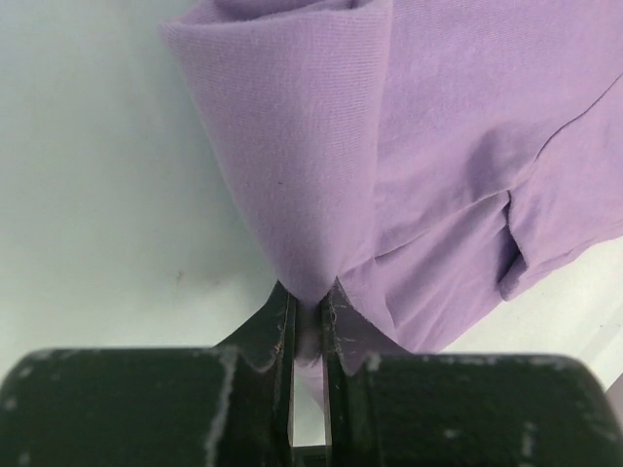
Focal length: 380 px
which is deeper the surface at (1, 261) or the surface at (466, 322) surface at (466, 322)
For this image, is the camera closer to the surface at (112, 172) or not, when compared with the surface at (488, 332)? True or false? True.
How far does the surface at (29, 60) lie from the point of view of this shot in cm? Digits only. 9.1
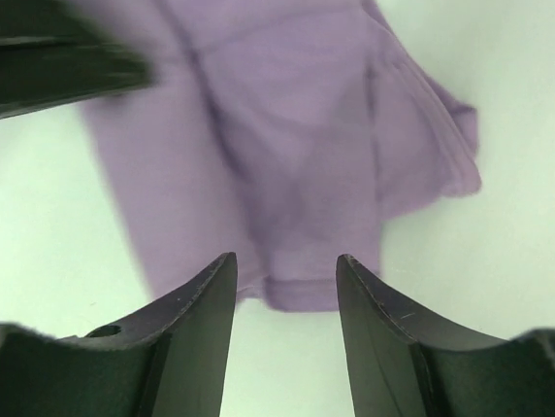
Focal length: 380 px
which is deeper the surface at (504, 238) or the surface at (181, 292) surface at (504, 238)
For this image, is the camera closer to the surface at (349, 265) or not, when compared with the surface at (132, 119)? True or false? True.
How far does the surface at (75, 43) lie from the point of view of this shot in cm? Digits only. 16.6
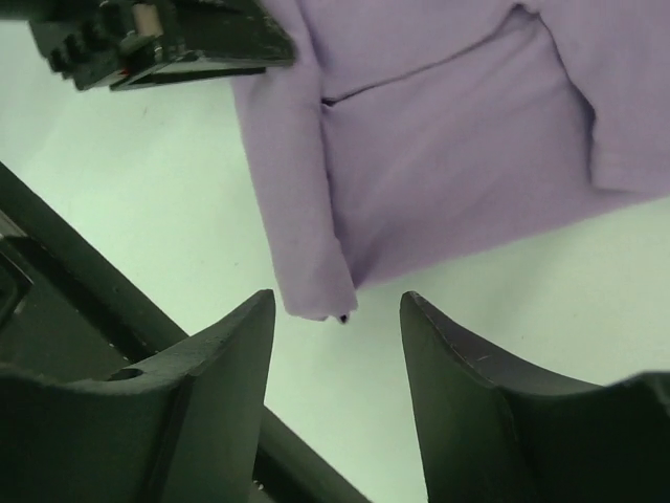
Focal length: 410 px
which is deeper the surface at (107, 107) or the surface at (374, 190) surface at (107, 107)
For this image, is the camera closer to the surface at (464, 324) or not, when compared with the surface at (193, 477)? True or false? False.
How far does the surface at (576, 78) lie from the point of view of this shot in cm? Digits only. 21.0
